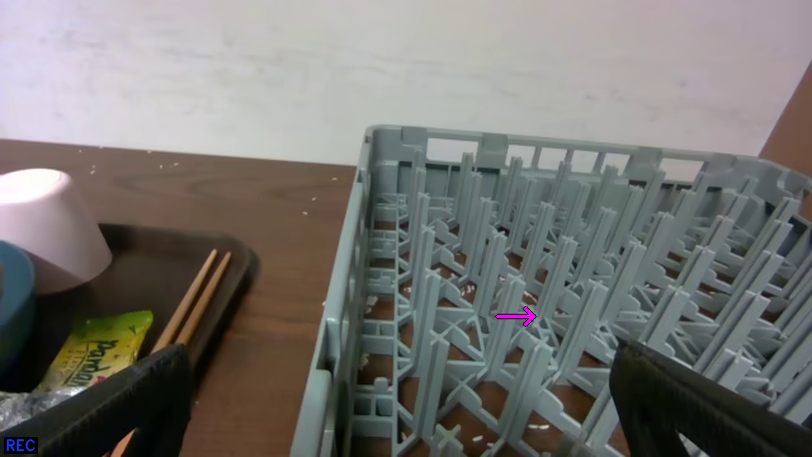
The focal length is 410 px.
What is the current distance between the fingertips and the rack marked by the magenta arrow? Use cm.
28.0
